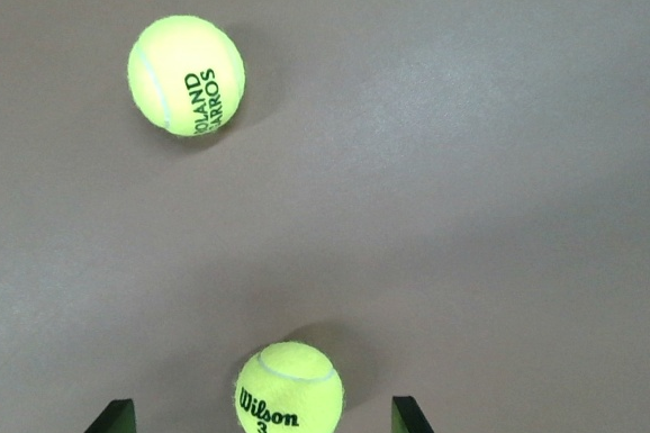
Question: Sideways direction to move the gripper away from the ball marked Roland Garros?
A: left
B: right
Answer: B

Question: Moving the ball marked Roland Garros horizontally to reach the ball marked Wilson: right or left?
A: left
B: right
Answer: B

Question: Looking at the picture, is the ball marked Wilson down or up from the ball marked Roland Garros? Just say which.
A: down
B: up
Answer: A

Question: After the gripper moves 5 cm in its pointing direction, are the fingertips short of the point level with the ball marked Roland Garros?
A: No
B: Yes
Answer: B

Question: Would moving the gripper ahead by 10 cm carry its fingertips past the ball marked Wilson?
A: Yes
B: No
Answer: A

